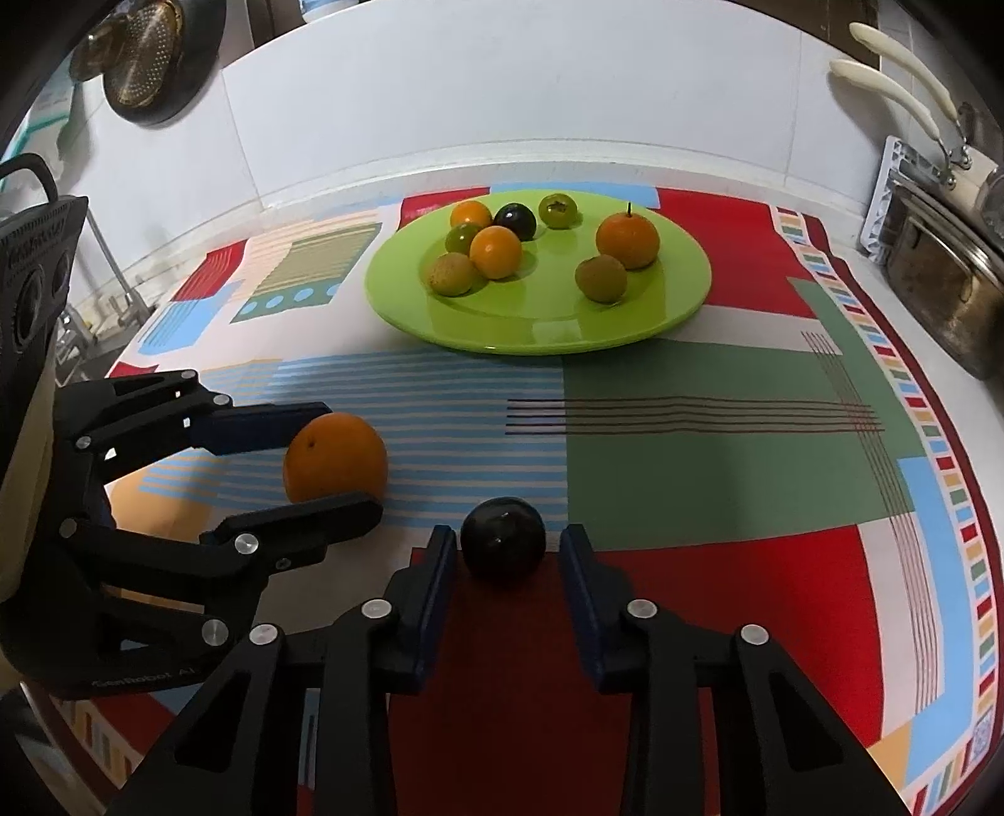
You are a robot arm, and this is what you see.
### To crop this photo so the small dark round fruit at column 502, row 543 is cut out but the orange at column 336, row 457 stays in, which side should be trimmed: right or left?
Right

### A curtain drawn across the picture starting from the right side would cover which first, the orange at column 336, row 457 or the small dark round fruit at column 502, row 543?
The small dark round fruit

